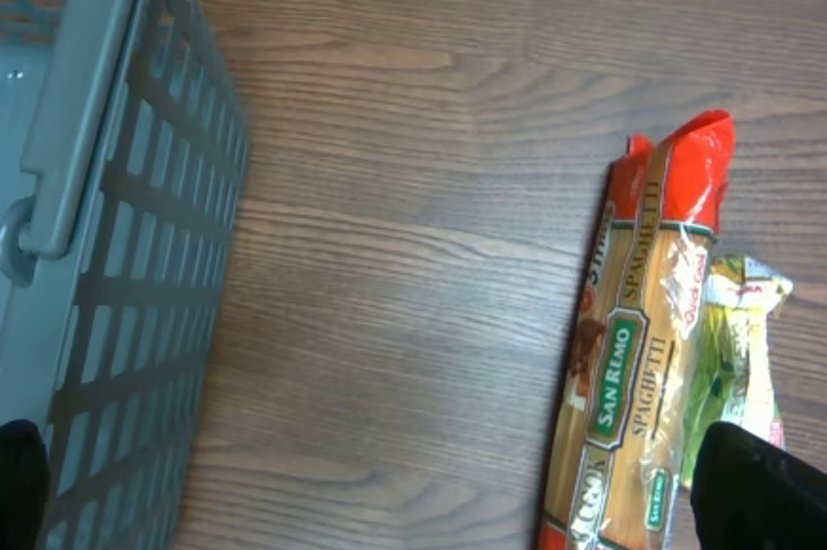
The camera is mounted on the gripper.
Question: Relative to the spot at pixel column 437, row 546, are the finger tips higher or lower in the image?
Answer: higher

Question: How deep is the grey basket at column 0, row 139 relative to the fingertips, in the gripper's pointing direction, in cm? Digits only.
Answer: 36

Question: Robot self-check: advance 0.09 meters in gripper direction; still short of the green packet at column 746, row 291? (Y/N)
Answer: Y

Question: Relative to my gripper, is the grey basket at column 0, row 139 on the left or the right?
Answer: left

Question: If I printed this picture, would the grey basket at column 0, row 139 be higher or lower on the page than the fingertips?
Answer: higher

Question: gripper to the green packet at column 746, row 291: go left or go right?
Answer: right

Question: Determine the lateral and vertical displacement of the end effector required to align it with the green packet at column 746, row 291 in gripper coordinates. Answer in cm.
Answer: right: 22, down: 11

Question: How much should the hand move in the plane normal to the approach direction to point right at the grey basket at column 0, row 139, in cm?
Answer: left: 26, down: 6

